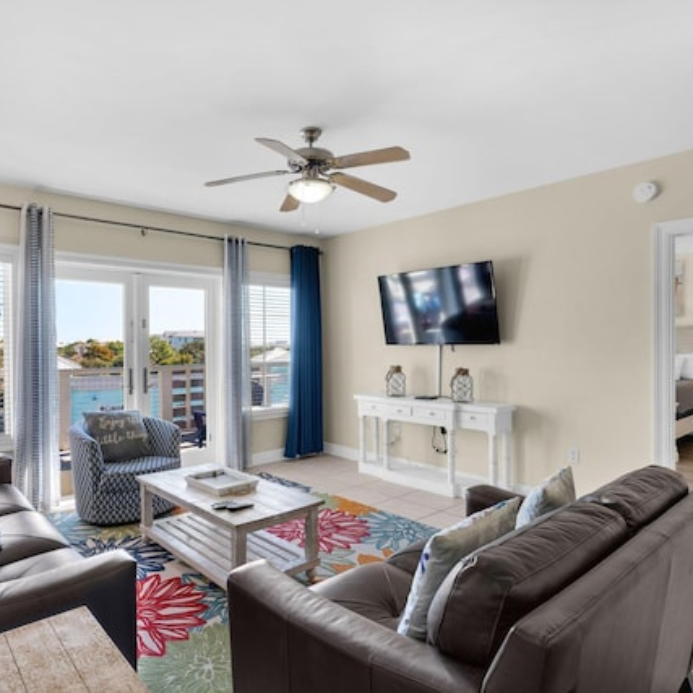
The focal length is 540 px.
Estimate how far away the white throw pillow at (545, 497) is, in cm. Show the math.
Edges: (570, 466), (516, 529)
Real size ≈ 27.4 cm
Apparent size = √((570 − 516)² + (529 − 466)²) = 83 px
Depth = focal length × real size ÷ apparent size = 540 × 27.4 ÷ 83 = 178.3 cm
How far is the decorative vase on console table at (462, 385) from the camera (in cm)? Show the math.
Edges: (461, 367), (461, 402)
Real size ≈ 30.6 cm
Apparent size = 402 − 367 = 35 px
Depth = focal length × real size ÷ apparent size = 540 × 30.6 ÷ 35 = 472.1 cm
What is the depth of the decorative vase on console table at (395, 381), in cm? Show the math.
Edges: (396, 364), (395, 397)
Real size ≈ 30.8 cm
Apparent size = √((396 − 395)² + (397 − 364)²) = 33 px
Depth = focal length × real size ÷ apparent size = 540 × 30.8 ÷ 33 = 504.0 cm
